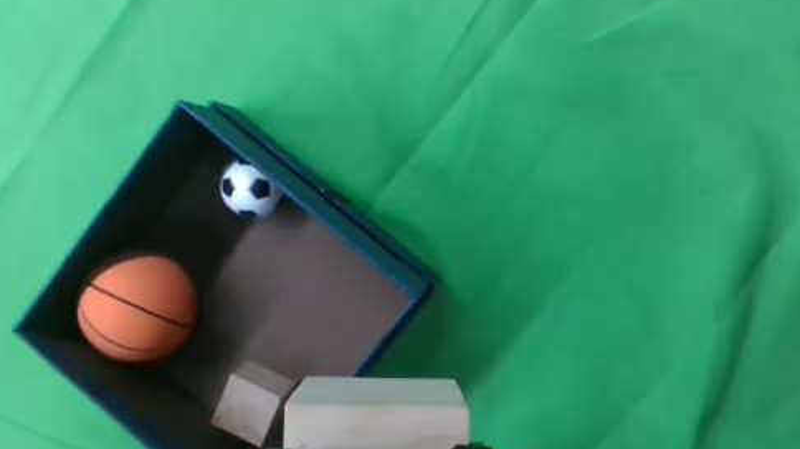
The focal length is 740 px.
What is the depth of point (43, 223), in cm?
44.2
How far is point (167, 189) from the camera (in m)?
0.41
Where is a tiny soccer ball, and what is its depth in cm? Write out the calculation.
Location: (252, 193)
Opposite edges: (226, 170), (269, 213)
Apparent size = sqrt((269 - 226)**2 + (213 - 170)**2) = 61 px
Real size ~ 3.1 cm
Distance from the camera = focal length * real size / apparent size = 740 * 3.1 / 61 = 37.6 cm
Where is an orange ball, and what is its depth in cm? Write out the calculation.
Location: (138, 307)
Opposite edges: (78, 308), (197, 308)
Apparent size = 197 - 78 = 119 px
Real size ~ 5.9 cm
Distance from the camera = focal length * real size / apparent size = 740 * 5.9 / 119 = 36.7 cm
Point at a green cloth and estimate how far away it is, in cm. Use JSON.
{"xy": [615, 127], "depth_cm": 39.4}
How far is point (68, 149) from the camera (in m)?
0.43
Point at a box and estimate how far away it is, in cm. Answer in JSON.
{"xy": [313, 286], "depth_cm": 41.9}
